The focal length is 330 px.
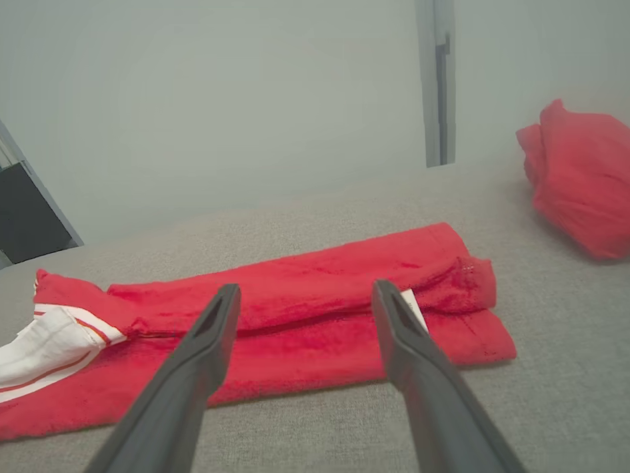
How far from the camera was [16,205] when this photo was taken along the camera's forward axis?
58.62 inches

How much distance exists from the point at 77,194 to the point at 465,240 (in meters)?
0.950

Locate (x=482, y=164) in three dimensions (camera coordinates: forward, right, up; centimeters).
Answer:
(43.8, 21.5, 9.2)

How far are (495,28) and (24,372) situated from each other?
0.860 meters

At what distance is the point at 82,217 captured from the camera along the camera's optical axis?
2.902 feet

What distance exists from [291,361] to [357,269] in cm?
9.7

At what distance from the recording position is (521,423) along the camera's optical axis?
0.164m

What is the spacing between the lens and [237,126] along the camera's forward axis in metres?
0.755

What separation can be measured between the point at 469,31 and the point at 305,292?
662mm

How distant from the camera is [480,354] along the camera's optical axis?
0.616ft

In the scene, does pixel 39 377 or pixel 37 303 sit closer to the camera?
pixel 39 377

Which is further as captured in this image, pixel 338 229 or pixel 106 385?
pixel 338 229

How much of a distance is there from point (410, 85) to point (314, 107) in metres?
0.201

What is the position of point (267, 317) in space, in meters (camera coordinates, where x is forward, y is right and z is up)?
(0.234, -0.035, -0.059)

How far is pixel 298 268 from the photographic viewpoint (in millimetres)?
298

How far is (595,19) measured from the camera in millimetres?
633

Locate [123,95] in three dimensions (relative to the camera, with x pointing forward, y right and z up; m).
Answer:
(0.726, -0.421, 0.309)

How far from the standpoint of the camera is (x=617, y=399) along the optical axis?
0.538 ft

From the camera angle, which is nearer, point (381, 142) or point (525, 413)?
point (525, 413)

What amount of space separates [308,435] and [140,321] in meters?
0.157

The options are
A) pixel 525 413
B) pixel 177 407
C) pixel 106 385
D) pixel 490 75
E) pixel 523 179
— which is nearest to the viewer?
pixel 177 407

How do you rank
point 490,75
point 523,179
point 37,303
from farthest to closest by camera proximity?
1. point 490,75
2. point 523,179
3. point 37,303

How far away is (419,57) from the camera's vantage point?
68.1 centimetres
